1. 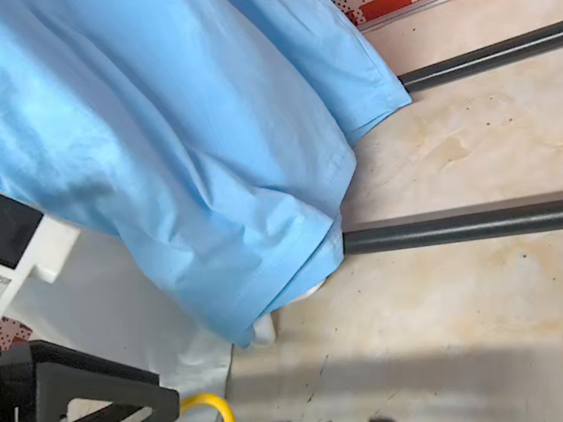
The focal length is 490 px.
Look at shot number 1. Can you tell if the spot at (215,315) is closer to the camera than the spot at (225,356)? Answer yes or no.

yes

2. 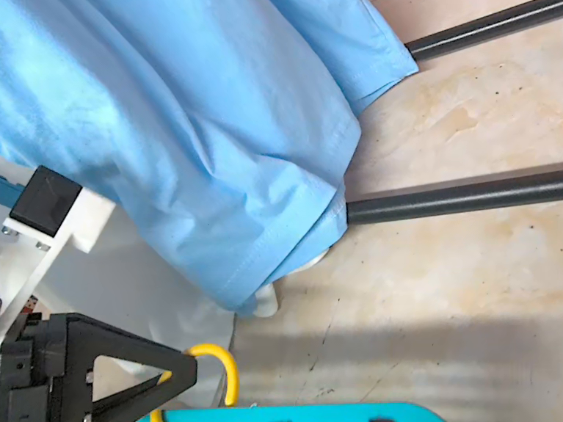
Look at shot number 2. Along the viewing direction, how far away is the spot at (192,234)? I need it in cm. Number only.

36.7

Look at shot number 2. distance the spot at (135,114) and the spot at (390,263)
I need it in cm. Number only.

21.7

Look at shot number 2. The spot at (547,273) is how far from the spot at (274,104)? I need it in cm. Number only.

22.4

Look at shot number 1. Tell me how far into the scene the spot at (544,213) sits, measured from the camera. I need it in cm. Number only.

31.6

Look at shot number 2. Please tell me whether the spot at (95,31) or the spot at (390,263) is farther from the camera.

spot at (390,263)

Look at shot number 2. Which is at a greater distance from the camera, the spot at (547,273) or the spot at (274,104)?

spot at (274,104)

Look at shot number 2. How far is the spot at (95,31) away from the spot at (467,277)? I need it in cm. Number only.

29.1

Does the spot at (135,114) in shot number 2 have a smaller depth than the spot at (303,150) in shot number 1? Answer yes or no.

yes

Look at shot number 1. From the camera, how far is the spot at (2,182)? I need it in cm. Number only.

36.7

